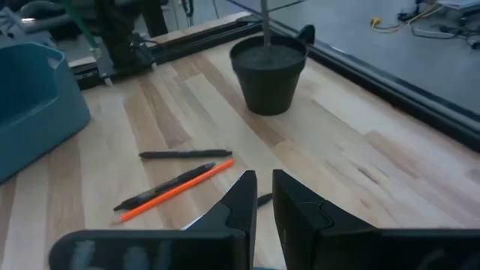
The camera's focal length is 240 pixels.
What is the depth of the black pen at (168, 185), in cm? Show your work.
Actual size: about 14.2 cm
Endpoints: (115, 210), (215, 164)
Size in the image = sqrt((215 - 115)^2 + (210 - 164)^2) = 110 px
Distance = focal length * actual size / size in the image = 240 * 14.2 / 110 = 31.0 cm
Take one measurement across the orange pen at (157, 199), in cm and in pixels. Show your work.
Actual size: about 17.3 cm
Endpoints: (113, 223), (233, 161)
Size in the image = sqrt((233 - 113)^2 + (223 - 161)^2) = 135 px
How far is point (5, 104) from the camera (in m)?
0.451
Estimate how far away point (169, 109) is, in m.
0.461
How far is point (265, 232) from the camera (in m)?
0.278
